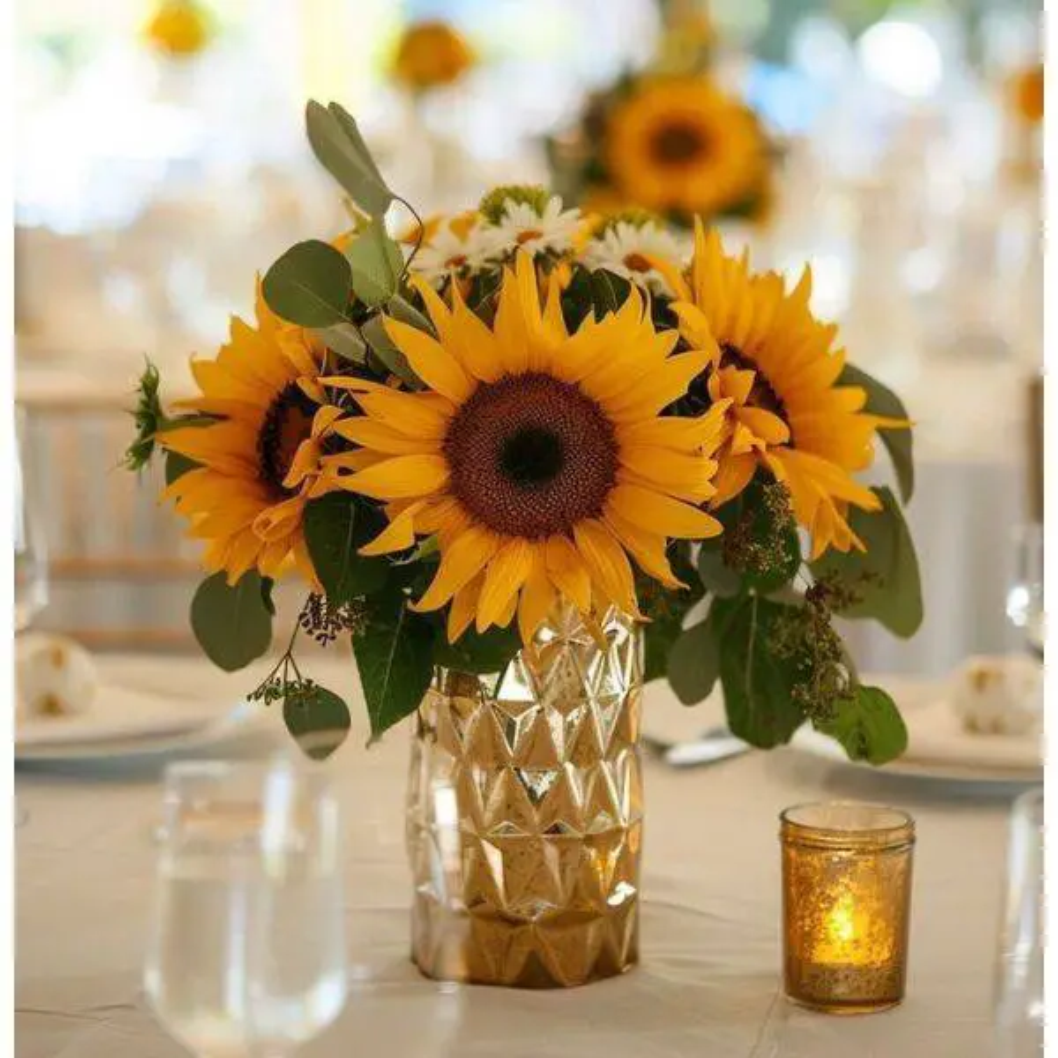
**Question:** How long is the sunflower bouquet at (538,462) in reality?
**Answer:** Approx. 27.2 centimetres.

**Question:** How long is the gold faceted vase at (531,812)?
**Answer:** Approx. 13.8 centimetres.

**Question:** What's the overall length of the mercury glass votive at (845,905)?
**Answer:** Approx. 7.4 centimetres.

